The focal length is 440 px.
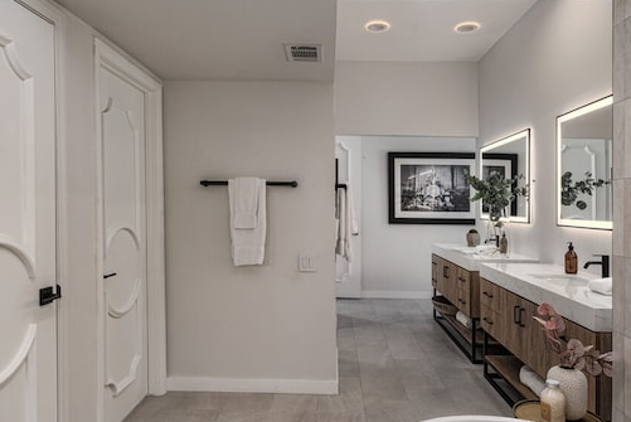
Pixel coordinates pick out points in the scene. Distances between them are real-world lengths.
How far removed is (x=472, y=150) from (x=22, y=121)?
19.1 feet

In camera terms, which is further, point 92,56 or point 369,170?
point 369,170

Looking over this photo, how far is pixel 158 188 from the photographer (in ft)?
9.88

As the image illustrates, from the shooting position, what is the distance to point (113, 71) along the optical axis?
2.49 metres

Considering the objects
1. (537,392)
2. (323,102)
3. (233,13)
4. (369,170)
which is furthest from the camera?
(369,170)

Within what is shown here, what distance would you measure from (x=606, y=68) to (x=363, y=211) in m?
4.03

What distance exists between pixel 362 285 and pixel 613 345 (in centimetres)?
489

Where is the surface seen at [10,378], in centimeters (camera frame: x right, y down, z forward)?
(-110, 60, 156)

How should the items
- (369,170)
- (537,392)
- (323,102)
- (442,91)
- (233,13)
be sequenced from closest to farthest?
(233,13) → (537,392) → (323,102) → (442,91) → (369,170)

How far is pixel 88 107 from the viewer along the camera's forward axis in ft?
6.94

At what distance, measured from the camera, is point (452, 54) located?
4.68 meters

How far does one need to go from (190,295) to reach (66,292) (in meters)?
1.25

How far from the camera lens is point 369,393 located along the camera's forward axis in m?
3.06

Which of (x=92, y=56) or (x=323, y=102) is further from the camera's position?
(x=323, y=102)

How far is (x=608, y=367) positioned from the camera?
1.66 meters

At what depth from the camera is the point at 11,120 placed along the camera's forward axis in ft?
5.23

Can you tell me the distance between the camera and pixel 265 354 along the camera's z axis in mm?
3093

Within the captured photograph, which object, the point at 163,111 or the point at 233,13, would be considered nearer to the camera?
the point at 233,13

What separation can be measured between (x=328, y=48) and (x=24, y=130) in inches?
59.3

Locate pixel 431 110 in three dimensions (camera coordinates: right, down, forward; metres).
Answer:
(1.27, -1.10, 4.88)

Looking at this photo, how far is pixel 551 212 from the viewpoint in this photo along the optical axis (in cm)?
333

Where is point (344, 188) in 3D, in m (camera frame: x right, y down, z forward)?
(0.30, -0.23, 4.56)

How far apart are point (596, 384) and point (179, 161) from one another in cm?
272
